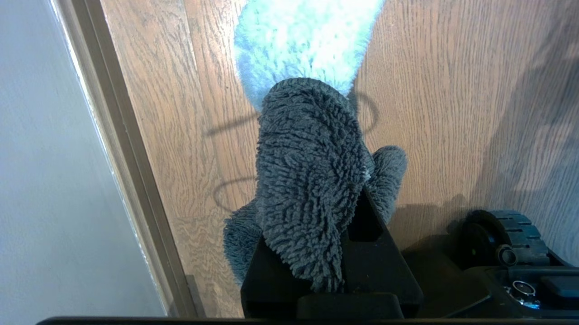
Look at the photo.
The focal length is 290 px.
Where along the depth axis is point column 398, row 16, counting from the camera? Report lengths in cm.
about 43.3 cm
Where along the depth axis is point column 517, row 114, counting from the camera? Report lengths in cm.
about 48.6 cm
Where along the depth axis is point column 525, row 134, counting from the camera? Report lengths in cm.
about 49.9 cm
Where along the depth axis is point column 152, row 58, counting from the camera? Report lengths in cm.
about 46.1 cm
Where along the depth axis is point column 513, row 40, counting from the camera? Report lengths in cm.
about 44.1 cm
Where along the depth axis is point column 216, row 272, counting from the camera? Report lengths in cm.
about 64.2 cm
